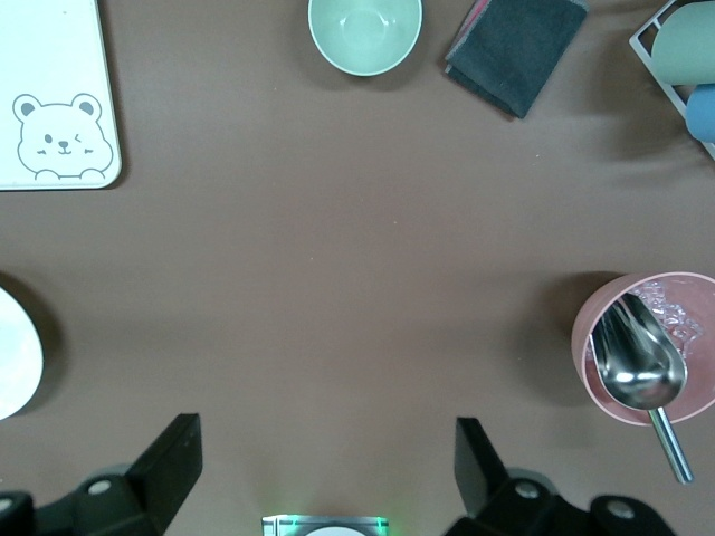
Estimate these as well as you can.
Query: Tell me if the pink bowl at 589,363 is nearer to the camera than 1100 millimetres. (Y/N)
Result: Y
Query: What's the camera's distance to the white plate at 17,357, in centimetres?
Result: About 57.9 centimetres.
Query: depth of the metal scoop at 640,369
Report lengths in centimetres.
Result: About 52.7 centimetres.
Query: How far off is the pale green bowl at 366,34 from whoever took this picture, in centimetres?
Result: Close to 49.4 centimetres.
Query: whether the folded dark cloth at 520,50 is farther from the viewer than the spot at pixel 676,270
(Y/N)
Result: N
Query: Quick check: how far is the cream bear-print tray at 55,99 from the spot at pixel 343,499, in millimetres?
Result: Roughly 667 millimetres in a straight line.
